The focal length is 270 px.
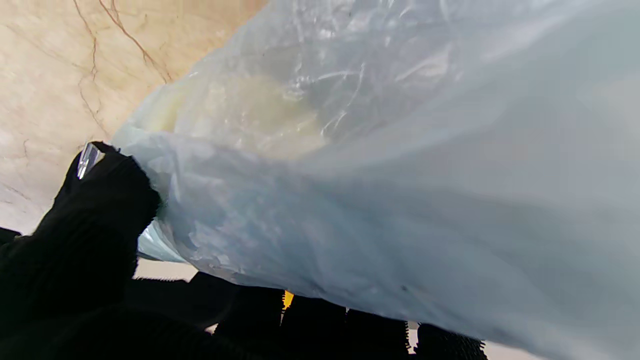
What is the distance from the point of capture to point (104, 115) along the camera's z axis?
17.6 cm

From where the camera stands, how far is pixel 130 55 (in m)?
0.134

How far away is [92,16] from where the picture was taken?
11.8cm

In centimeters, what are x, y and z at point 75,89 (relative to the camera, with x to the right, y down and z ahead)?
(-13.9, -5.8, 15.8)

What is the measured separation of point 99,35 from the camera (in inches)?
4.96

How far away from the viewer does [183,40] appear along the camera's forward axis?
0.124m

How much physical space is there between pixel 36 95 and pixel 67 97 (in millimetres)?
21

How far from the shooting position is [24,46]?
135 mm

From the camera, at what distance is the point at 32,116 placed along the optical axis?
183 mm

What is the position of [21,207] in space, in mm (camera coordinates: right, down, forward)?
(-380, 24, 349)

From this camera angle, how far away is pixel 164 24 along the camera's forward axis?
0.119 meters

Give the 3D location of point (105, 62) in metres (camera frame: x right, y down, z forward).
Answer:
(-0.107, -0.065, 0.139)

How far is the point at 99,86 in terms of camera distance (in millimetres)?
154

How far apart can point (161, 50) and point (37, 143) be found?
0.170m
